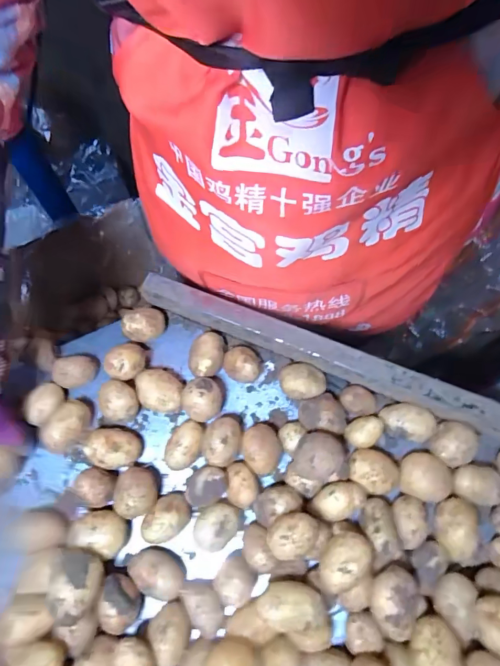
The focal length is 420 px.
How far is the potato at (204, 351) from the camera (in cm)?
50.2
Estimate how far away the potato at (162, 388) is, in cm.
48.6
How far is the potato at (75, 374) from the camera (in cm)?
49.5
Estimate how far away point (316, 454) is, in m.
0.409
